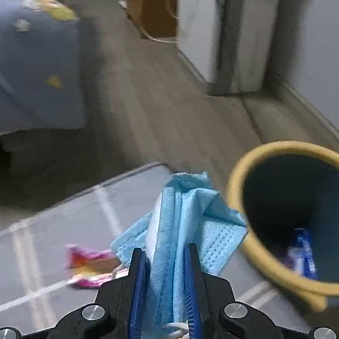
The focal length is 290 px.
As for the surface at (195, 50) and the blue face mask at (184, 224), the farther away is the surface at (195, 50).
The camera sees the surface at (194, 285) at a depth of 86 mm.
The surface at (204, 109) is at a depth of 978 mm.
The surface at (169, 318) lies at roughly 102 mm from the camera.
The real-world distance between the blue face mask at (184, 224) and the surface at (313, 80) is approximately 934 mm.
The z-distance from the camera to the surface at (313, 80) is 859 mm.
Measured from the camera, the closer of the surface at (146, 17) and the surface at (207, 116) is the surface at (207, 116).
